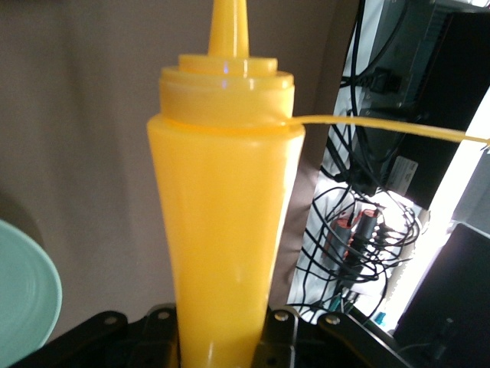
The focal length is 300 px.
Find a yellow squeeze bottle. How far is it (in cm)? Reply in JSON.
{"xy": [227, 141], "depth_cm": 7.0}
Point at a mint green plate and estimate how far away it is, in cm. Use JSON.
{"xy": [29, 279], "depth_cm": 23.3}
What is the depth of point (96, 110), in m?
0.222
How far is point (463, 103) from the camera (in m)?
0.339
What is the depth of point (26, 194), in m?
0.217
